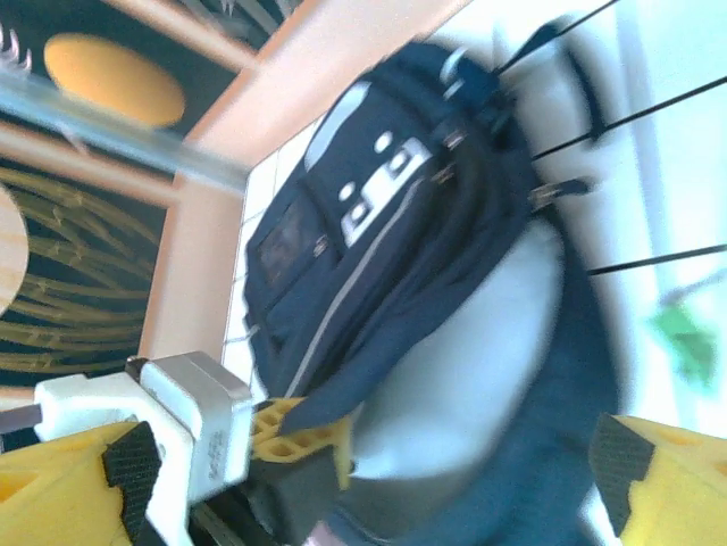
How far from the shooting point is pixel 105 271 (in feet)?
2.19

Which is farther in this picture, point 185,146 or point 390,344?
point 185,146

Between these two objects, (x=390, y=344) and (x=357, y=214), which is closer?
(x=390, y=344)

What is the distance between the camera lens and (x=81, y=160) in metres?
0.68

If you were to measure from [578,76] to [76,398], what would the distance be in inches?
14.43

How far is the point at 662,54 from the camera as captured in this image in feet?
0.94

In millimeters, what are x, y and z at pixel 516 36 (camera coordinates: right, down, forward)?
(133, -209, 386)

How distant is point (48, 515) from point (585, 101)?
0.37 metres

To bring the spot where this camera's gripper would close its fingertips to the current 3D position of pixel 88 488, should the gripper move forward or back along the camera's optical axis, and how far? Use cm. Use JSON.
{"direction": "back", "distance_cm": 2.1}

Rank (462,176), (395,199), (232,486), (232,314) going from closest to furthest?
(232,486)
(462,176)
(395,199)
(232,314)

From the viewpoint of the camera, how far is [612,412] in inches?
9.65

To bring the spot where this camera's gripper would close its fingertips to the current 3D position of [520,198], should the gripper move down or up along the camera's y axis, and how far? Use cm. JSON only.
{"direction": "up", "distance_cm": 8.9}

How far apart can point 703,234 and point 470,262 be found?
12.9 cm

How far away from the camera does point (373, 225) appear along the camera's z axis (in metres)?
0.40

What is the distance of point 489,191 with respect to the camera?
0.32m

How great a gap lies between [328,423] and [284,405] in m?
0.03

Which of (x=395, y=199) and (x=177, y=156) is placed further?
(x=177, y=156)

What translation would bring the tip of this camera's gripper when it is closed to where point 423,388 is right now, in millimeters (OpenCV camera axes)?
(44, 50, 250)

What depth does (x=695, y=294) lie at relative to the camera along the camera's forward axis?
0.801 ft

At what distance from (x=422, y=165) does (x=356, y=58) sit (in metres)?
0.26

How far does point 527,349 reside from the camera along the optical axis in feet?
0.97

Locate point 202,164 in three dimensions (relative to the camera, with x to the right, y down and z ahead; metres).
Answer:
(-0.280, -0.198, 0.781)

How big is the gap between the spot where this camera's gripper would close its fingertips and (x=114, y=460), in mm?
49

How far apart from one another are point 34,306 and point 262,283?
0.35 m

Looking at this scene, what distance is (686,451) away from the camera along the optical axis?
7.2 cm

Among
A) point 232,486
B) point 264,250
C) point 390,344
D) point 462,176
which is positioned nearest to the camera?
point 232,486

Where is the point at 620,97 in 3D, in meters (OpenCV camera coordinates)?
(0.175, -0.122, 0.302)
